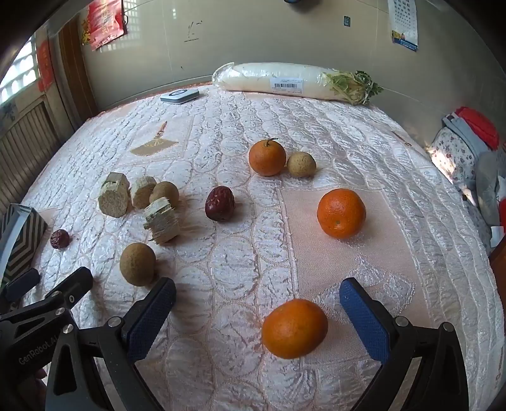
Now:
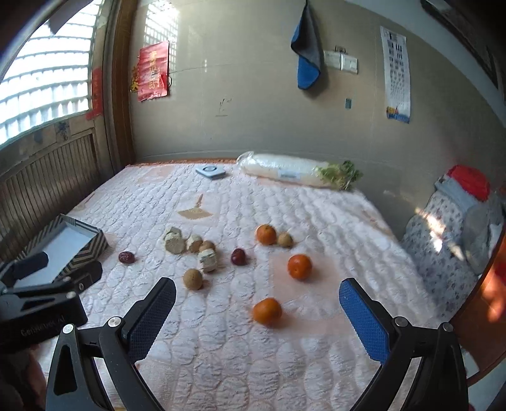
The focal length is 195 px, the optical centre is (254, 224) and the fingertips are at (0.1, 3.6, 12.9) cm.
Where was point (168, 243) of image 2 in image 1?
[103, 202]
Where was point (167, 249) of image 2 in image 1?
[105, 212]
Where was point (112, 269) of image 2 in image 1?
[48, 261]
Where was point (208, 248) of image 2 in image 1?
[160, 198]
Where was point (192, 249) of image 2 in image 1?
[140, 203]
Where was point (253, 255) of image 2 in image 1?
[247, 196]
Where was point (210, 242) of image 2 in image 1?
[167, 184]
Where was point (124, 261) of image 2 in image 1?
[57, 246]
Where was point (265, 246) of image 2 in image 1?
[267, 179]
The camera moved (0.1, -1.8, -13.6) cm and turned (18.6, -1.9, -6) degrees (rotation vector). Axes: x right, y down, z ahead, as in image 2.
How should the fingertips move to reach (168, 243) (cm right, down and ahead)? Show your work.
In image 1: (103, 202)
Lens distortion: too large to triangulate
Depth by eye ≈ 27.6 cm
Right of the camera ≈ -13.0 cm
Down from the camera ≈ 2.9 cm
From the fingertips = (right, down, depth) − fingertips = (-13.0, 2.9, 27.6) − (0.1, 3.6, 12.9) = (-13.1, -0.7, 14.7) cm
Between the fingers? no
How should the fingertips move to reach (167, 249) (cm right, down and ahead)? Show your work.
In image 1: (105, 212)
Lens distortion: too large to triangulate
Depth by eye ≈ 28.0 cm
Right of the camera ≈ -13.4 cm
Down from the camera ≈ 3.9 cm
From the fingertips = (right, down, depth) − fingertips = (-13.4, 3.9, 28.0) − (0.1, 3.6, 12.9) = (-13.5, 0.3, 15.1) cm
Between the fingers? no
